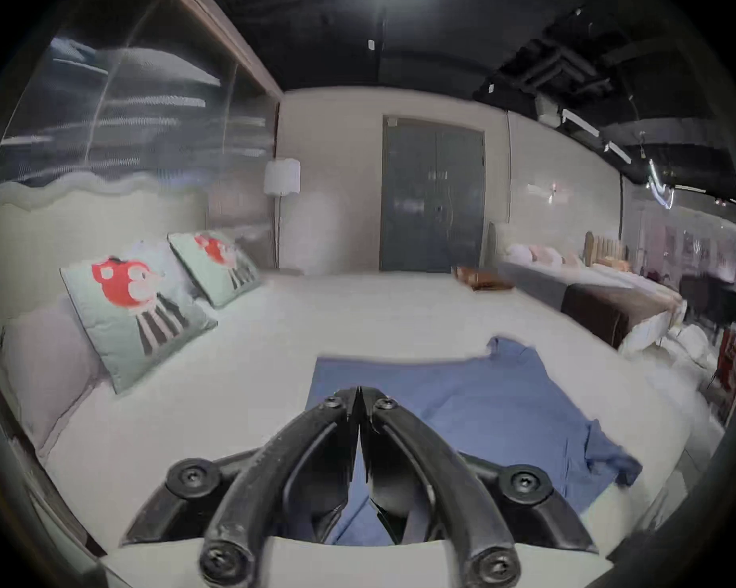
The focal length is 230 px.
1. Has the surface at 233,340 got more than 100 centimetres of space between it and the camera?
no
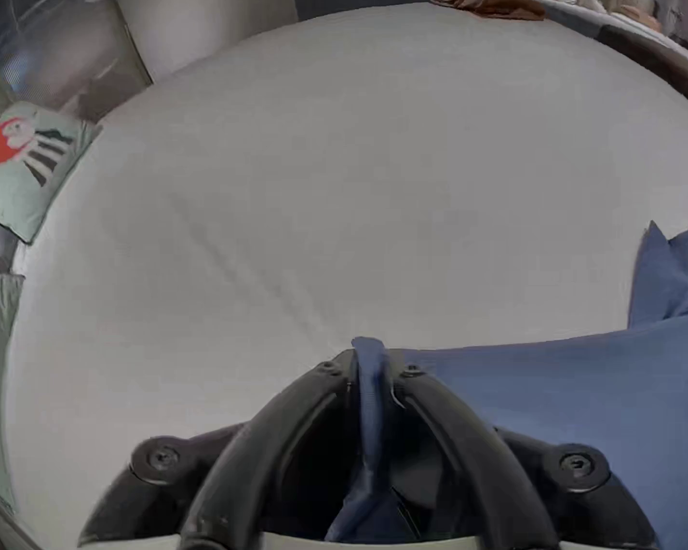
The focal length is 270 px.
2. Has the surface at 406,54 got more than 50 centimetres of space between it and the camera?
no
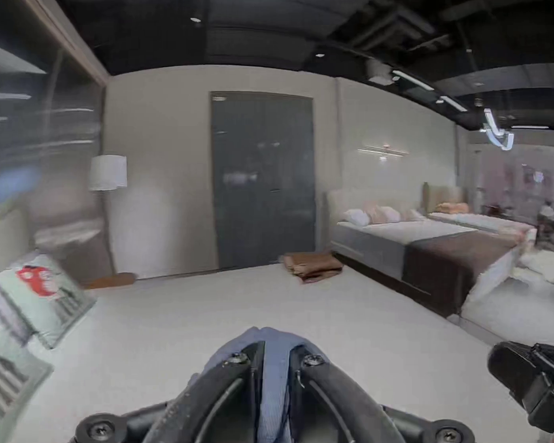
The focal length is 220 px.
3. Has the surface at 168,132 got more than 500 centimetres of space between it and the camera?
no
